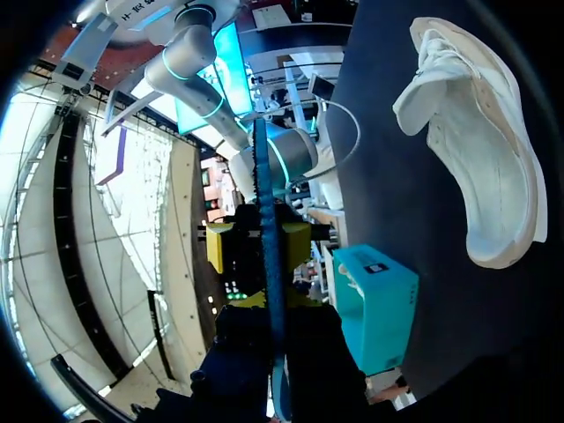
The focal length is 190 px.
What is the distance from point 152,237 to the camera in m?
4.485

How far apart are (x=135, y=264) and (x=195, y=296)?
2.222m

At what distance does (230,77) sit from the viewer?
3.693ft

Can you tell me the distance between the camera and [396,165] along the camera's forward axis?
359mm

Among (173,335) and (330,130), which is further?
(173,335)

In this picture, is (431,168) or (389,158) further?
(389,158)

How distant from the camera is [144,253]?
13.736ft

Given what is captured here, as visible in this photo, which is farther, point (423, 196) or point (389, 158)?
point (389, 158)

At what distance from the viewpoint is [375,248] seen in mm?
566

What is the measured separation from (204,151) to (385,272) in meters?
7.029

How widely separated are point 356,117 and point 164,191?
19.109 feet

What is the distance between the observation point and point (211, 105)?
0.413m

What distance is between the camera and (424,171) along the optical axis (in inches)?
10.21

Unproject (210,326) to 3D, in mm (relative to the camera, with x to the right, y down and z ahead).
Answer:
(-2506, 3964, 5512)

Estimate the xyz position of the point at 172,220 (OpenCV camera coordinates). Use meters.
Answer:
(-3.333, 0.146, 5.094)

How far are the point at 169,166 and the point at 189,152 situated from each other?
1085 mm

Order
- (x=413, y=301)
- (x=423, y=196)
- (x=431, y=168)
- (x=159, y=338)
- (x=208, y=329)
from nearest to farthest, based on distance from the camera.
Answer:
(x=431, y=168) < (x=423, y=196) < (x=413, y=301) < (x=159, y=338) < (x=208, y=329)

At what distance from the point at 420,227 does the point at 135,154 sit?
17.958ft

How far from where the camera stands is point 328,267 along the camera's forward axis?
232.8 cm

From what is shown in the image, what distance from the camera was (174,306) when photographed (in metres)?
4.557

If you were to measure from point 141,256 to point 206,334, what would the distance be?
11.520 ft

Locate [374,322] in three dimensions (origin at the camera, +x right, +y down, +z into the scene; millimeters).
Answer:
(204, 230, 316)

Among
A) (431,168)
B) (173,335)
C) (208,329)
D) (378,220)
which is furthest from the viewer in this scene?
(208,329)
